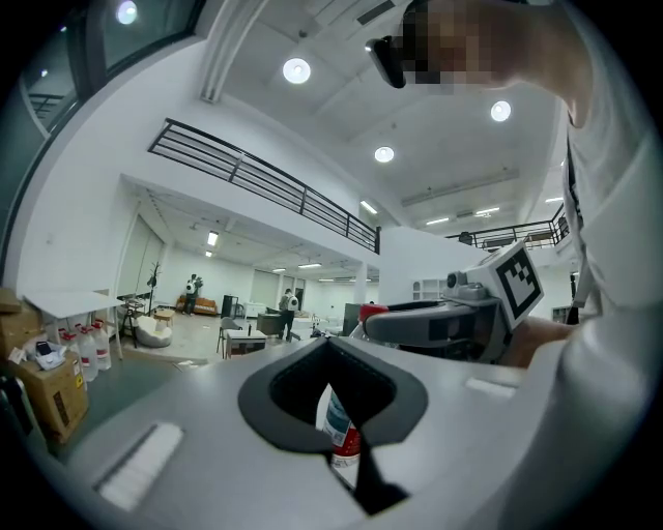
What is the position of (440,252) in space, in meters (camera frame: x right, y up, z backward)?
(3.080, 0.251, -3.658)

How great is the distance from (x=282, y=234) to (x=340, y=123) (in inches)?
147.44

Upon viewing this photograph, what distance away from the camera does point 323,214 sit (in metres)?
3.83

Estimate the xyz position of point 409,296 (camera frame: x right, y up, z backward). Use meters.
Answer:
(2.268, -0.964, -3.907)

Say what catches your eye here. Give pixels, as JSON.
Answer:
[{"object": "labelled bottle", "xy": [337, 424]}, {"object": "box", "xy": [47, 389]}]

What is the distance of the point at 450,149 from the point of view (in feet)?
11.42

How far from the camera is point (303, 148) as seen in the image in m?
3.58

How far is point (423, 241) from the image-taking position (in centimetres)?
409.0

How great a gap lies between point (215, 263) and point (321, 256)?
452.5cm

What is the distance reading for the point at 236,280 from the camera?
6.18 metres

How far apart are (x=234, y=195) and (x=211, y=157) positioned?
911mm

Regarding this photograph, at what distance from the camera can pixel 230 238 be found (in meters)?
3.82

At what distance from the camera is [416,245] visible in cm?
419.9

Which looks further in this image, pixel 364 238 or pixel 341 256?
pixel 364 238

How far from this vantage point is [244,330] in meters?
2.46

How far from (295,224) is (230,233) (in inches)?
67.01

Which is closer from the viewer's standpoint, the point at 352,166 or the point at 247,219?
the point at 247,219
